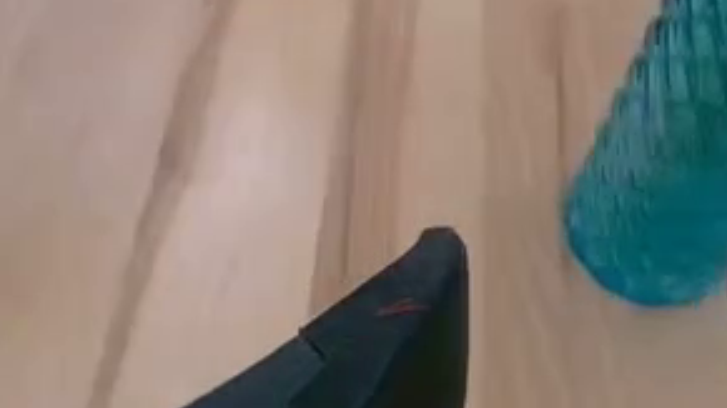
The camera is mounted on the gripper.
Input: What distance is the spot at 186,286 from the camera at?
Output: 231 mm
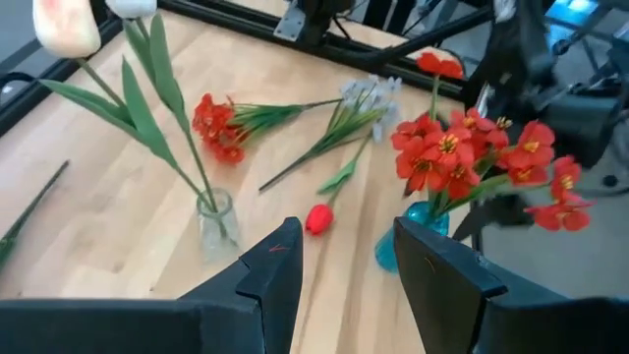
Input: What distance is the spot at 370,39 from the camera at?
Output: 762 mm
